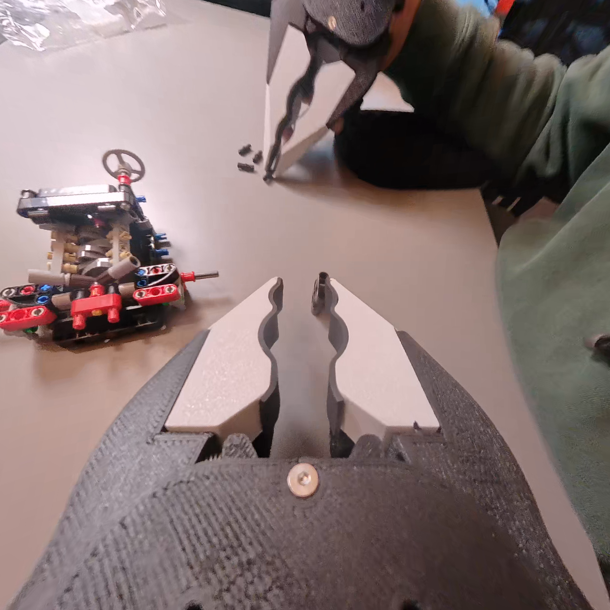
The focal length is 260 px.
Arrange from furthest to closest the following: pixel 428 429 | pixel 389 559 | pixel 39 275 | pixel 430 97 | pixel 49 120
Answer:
pixel 430 97 → pixel 49 120 → pixel 39 275 → pixel 428 429 → pixel 389 559

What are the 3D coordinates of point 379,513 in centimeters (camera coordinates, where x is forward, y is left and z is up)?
(4.6, -1.3, -3.7)

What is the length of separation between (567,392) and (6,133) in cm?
48.1

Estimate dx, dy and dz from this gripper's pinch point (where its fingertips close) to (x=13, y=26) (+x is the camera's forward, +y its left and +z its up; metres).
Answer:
(0.135, 0.327, 0.299)

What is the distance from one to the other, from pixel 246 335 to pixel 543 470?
0.212 metres

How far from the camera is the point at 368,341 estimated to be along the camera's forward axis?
9.0 cm

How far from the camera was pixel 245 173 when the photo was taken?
25.2cm

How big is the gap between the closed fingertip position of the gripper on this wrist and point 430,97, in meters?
0.284

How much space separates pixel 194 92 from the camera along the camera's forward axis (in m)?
0.303

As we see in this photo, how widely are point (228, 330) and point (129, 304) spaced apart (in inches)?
3.94

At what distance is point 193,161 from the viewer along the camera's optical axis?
0.248 meters

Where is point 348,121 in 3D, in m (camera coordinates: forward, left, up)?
(0.287, -0.048, 0.206)

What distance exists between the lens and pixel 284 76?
8.31 inches

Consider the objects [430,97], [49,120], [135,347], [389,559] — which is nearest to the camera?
[389,559]

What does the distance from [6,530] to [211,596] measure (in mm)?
154

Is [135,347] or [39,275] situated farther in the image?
[135,347]

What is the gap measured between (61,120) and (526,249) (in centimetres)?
45.0

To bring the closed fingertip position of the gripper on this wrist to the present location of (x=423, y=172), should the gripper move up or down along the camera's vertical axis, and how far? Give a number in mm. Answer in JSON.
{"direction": "up", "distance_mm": 127}

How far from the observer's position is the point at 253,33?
40.3 cm

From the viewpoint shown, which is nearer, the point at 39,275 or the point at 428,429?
the point at 428,429

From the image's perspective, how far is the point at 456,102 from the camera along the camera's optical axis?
0.277 meters

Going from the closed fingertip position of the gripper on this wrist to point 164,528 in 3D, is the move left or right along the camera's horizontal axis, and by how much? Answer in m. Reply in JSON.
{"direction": "left", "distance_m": 0.024}

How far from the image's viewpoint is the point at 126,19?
33.9cm

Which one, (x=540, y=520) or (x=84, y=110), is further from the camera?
(x=84, y=110)

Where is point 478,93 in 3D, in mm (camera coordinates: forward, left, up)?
(271, -184, 224)

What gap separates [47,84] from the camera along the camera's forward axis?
0.266 metres

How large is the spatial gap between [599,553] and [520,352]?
0.378 ft
